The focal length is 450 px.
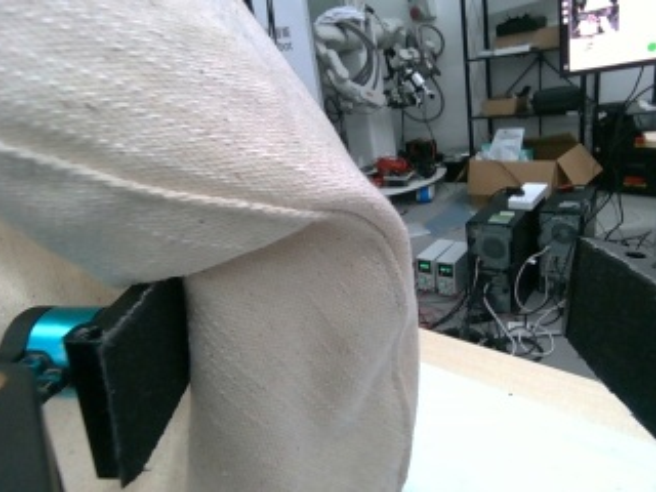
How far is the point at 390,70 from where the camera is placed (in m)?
2.95

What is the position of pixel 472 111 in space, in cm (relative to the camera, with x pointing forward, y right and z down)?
(301.9, 99.1, -92.1)

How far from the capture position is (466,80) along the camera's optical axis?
2.90 meters

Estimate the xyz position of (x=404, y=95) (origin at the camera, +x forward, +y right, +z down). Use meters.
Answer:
(2.931, 0.510, -0.998)

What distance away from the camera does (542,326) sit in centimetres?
151.4

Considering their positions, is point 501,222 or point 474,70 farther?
point 474,70

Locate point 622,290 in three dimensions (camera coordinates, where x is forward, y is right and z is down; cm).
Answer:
(8.2, 5.6, 0.8)

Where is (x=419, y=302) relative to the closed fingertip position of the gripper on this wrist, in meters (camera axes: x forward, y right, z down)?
(1.713, 0.364, 0.225)

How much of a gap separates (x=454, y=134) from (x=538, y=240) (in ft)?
6.42

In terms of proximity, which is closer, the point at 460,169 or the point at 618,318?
the point at 618,318

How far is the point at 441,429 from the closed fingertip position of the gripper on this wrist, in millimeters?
322

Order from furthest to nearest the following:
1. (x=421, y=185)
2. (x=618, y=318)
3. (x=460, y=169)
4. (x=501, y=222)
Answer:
1. (x=460, y=169)
2. (x=421, y=185)
3. (x=501, y=222)
4. (x=618, y=318)

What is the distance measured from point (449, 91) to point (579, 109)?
973 millimetres

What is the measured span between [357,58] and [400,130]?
0.73 m

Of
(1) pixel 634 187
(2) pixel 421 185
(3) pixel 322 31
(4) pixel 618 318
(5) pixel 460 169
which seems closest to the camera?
(4) pixel 618 318

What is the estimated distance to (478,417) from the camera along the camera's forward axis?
388 mm

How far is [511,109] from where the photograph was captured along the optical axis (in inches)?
112.30

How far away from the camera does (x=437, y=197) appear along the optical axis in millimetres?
3031

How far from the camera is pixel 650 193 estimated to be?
2383 millimetres

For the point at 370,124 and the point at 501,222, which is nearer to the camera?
the point at 501,222

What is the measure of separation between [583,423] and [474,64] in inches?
123.50

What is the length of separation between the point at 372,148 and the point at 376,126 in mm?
154

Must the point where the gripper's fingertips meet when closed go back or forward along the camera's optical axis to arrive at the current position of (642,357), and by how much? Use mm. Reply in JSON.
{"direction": "back", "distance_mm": 35}

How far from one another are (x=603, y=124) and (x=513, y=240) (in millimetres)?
1412

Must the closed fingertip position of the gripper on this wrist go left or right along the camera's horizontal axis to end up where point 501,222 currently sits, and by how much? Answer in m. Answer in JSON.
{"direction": "right", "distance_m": 0.584}

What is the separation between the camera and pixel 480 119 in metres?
3.12

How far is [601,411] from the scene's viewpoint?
0.37 m
